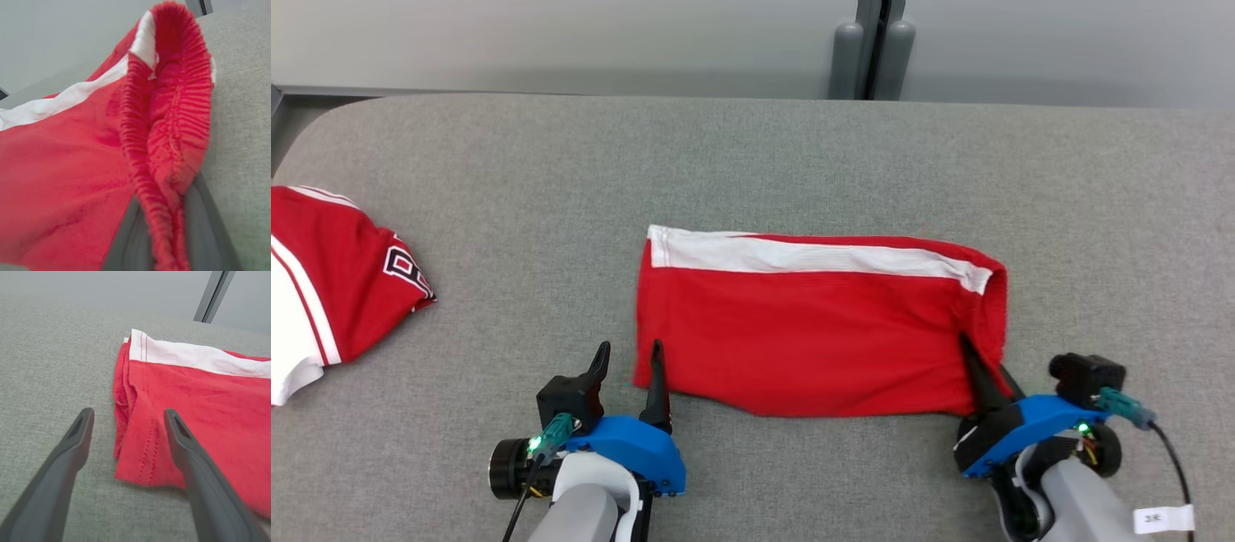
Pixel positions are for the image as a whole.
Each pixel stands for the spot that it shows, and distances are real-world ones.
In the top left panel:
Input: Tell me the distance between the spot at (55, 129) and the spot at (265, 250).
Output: It comes to 17 centimeters.
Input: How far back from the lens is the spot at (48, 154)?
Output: 17 centimeters or so.
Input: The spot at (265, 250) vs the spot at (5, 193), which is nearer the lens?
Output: The spot at (265, 250) is the nearer one.
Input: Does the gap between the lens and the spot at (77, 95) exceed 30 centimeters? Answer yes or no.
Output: No.
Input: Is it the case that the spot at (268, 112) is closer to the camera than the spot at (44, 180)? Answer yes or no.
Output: Yes.
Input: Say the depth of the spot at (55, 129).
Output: 18 centimeters from the camera.
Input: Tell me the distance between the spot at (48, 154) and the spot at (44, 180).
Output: Somewhere around 3 centimeters.
